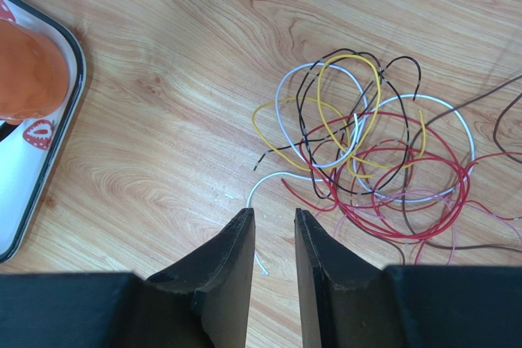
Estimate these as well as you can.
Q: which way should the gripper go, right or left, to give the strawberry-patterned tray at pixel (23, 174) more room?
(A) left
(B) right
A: B
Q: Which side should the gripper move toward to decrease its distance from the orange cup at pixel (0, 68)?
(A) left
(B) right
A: A
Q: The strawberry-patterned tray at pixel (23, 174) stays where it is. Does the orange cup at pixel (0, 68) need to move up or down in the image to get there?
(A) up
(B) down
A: B
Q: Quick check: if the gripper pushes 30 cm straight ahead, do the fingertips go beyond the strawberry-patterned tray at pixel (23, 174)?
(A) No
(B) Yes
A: B
